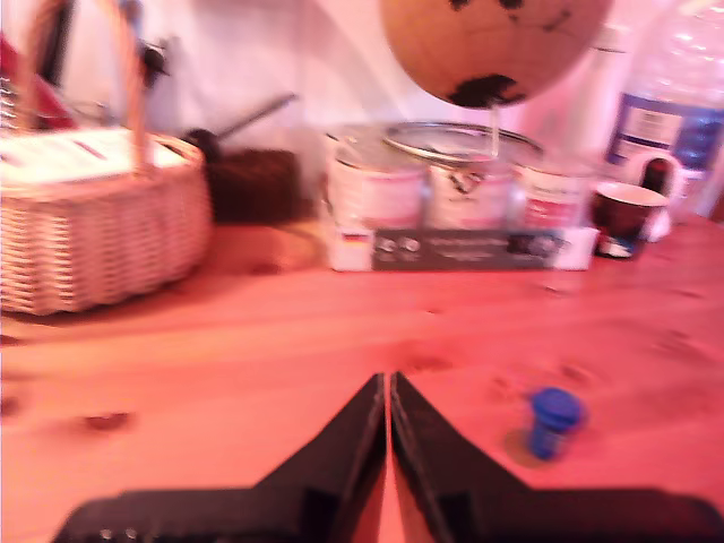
### Can you estimate how far the surface at (234, 51) is from the surface at (197, 388) in centimeters?
The surface at (234, 51) lies at a distance from the surface at (197, 388) of about 47.2 cm.

### Can you estimate how far the surface at (49, 37) is from the surface at (663, 49) in centimeters?
The surface at (49, 37) lies at a distance from the surface at (663, 49) of about 76.7 cm.

### Can you estimate how far the surface at (352, 379) is from the surface at (22, 266) in centimeters?
The surface at (352, 379) lies at a distance from the surface at (22, 266) of about 27.9 cm.

### Where along the depth axis is the surface at (197, 388), counting from the camera in centimeters?
The camera depth at the surface at (197, 388) is 38.5 cm.

### camera to the surface at (408, 155) distance pls
Report lengths in centimeters.
The depth of the surface at (408, 155) is 57.3 cm.

### How far back from the lens is the surface at (234, 51) in centimeters?
Looking through the camera, the surface at (234, 51) is about 66.6 cm away.

### depth from camera for the surface at (663, 49)
Report lengths in centimeters.
Relative to the camera, the surface at (663, 49) sits at a depth of 68.3 cm.

